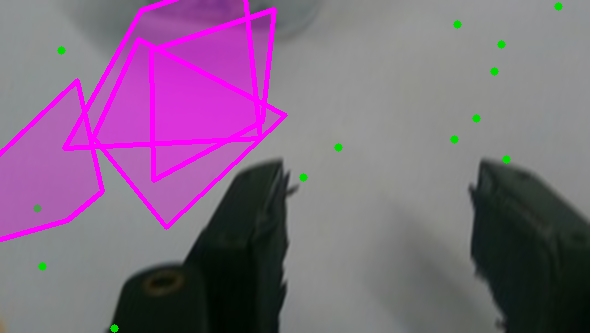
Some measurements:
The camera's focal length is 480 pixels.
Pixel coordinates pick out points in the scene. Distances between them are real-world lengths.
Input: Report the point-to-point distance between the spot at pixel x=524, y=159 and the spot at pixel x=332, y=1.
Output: 0.092 m
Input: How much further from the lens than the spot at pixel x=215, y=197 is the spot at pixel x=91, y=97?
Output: 0.029 m
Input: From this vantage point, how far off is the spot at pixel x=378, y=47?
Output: 0.167 m
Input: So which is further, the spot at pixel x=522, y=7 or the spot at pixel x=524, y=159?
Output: The spot at pixel x=522, y=7
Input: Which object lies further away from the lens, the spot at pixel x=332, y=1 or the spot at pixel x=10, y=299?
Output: The spot at pixel x=332, y=1
